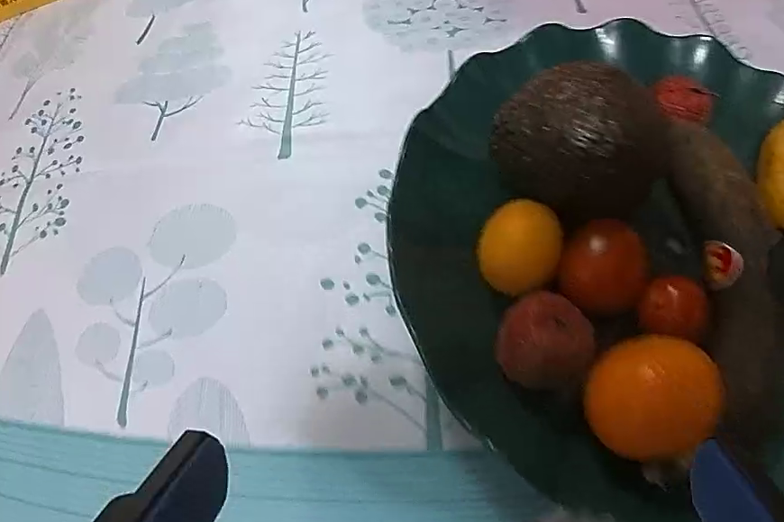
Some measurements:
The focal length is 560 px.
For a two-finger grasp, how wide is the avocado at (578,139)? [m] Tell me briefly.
Around 0.063 m across.
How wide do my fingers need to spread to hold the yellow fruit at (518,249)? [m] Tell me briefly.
0.029 m
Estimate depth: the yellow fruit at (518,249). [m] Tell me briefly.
Depth: 0.191 m.
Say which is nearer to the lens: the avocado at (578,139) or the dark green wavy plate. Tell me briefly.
The avocado sits closer.
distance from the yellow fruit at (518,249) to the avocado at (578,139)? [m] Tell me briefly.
About 0.044 m.
